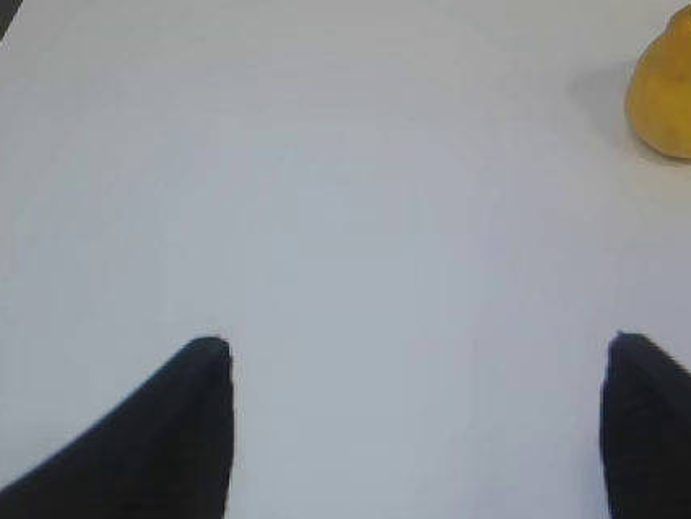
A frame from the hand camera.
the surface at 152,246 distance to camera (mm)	422
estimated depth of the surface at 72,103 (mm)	484
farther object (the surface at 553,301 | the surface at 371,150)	surface at 371,150
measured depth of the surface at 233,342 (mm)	387
